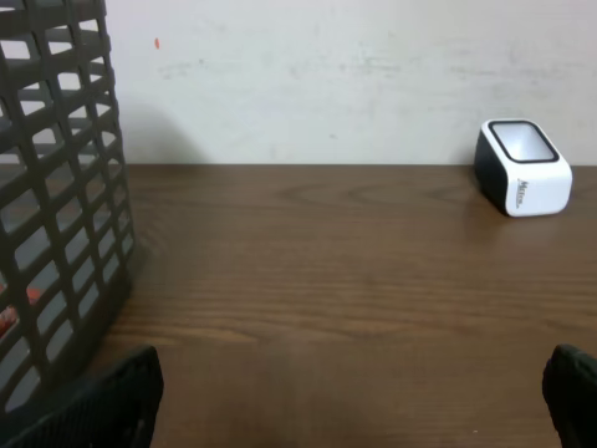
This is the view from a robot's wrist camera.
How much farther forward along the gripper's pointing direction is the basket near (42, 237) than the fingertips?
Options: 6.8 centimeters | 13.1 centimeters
13.1 centimeters

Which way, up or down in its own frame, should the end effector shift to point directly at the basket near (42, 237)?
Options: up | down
down

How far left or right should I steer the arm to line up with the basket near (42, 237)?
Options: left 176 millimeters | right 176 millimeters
left 176 millimeters

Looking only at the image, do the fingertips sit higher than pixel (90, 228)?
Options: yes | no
no

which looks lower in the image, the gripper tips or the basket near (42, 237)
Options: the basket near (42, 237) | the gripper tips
the gripper tips

